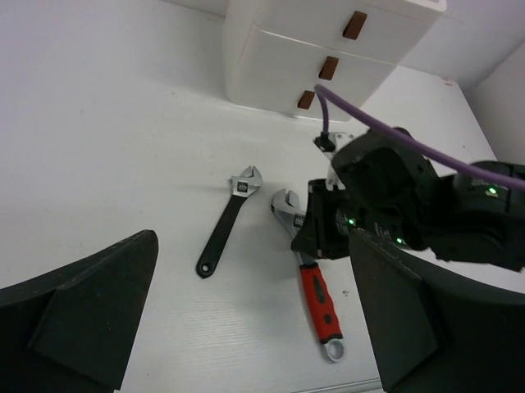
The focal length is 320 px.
Question: Which way, right or left, would the brown handle @ column 354, row 26 travel in the picture if someone kicked it straight away from the black-handled wrench @ column 244, row 184?
Answer: right

Question: If a person looks straight into the lens, is the brown handle @ column 354, row 26 on their left side relative to the black-handled wrench @ column 244, row 184?
Answer: yes

Question: Cropping away the lower part of the picture bit by bit, which of the black-handled wrench @ column 244, row 184 or the brown handle @ column 354, row 26 is the last to remain?
Answer: the brown handle

Question: Using screen coordinates where y increases downward, is the dy needed to move a cursor from the black-handled wrench @ column 244, row 184 to the brown handle @ column 354, row 26 negative or positive?
Answer: negative

